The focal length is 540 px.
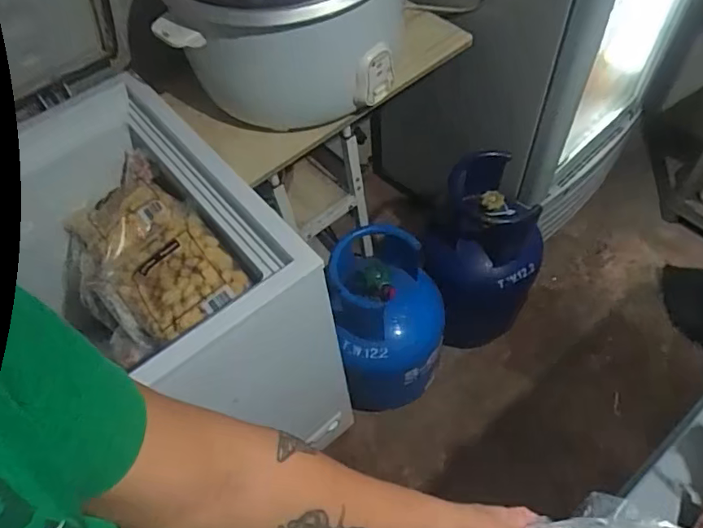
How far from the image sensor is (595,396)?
1379mm

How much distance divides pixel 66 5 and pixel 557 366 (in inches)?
53.55

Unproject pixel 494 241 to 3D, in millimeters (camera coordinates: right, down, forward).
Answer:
(305, -48, 1147)

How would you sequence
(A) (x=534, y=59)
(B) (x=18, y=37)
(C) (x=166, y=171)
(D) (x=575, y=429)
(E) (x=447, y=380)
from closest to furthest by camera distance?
(B) (x=18, y=37)
(C) (x=166, y=171)
(A) (x=534, y=59)
(D) (x=575, y=429)
(E) (x=447, y=380)

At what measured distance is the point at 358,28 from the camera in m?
0.833

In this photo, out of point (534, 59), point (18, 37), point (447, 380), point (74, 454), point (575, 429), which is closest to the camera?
point (74, 454)

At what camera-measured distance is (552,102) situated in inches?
44.61

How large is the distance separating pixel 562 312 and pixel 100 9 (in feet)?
4.405

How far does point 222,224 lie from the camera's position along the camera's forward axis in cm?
93.2

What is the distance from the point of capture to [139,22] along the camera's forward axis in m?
1.087

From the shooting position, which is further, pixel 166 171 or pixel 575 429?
pixel 575 429

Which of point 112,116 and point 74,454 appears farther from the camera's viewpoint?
point 112,116

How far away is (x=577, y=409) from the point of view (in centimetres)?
136.2

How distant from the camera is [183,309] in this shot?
88.5 cm

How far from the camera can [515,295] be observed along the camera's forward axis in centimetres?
124.4

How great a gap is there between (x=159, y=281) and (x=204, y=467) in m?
0.607

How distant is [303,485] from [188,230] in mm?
627

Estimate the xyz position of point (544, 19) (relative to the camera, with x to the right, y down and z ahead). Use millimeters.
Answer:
(387, -490, 1077)

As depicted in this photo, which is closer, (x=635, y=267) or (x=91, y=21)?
(x=91, y=21)

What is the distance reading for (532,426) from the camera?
135.6cm

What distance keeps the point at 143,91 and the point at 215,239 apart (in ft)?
1.150

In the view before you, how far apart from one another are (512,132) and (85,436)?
131.3 cm

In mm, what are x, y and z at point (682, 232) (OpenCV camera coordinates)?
(1028, -97, 1670)
